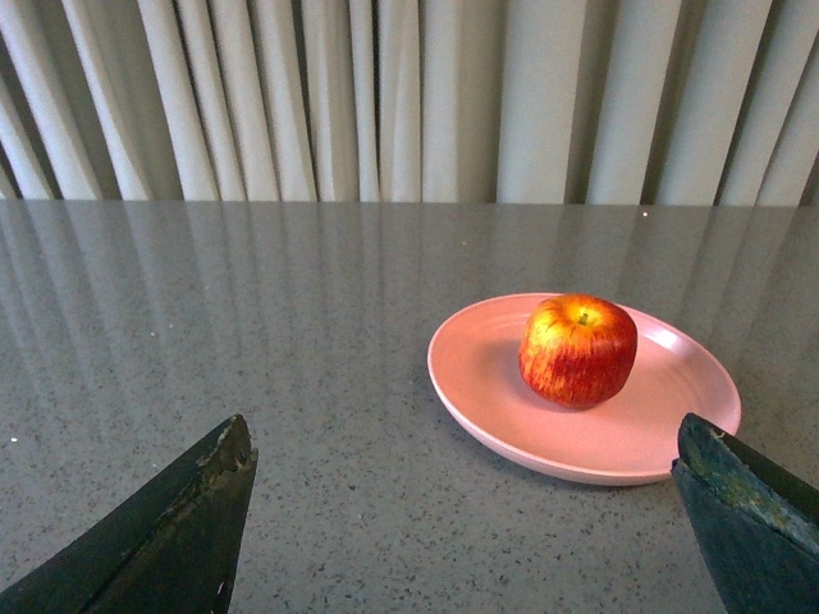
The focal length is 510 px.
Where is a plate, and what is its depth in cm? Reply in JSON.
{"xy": [475, 383], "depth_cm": 35.0}
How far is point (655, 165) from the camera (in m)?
0.726
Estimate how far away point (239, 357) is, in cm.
39.1
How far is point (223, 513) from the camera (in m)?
0.085
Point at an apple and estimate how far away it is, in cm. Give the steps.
Location: (577, 352)
Edges: (523, 332), (631, 368)
Apparent size = sqrt((631 - 523)^2 + (368 - 332)^2) = 114 px
Real size: about 6.7 cm
Depth = focal length * real size / apparent size = 510 * 6.7 / 114 = 30.0 cm
